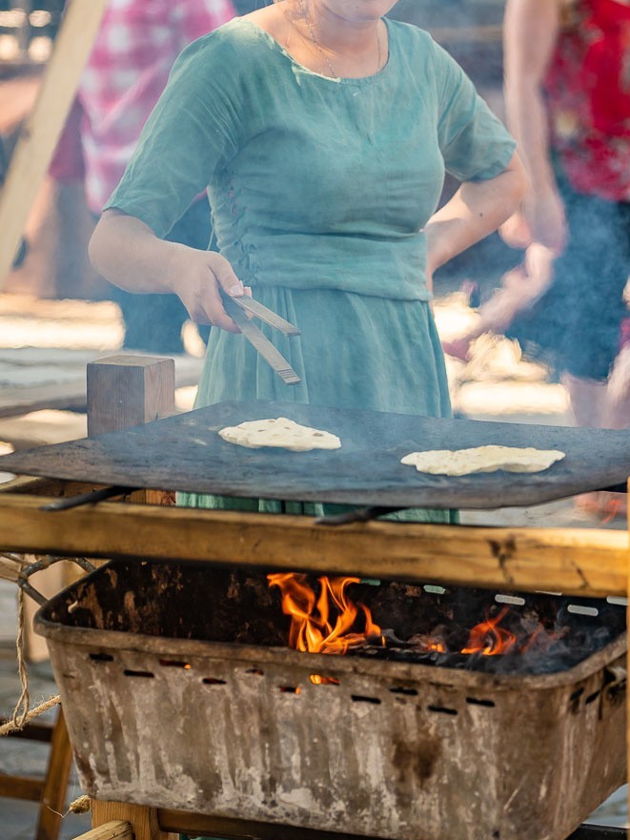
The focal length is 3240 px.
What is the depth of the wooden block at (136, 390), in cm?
468.0
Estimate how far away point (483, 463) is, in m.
3.730
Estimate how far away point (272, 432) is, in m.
3.965
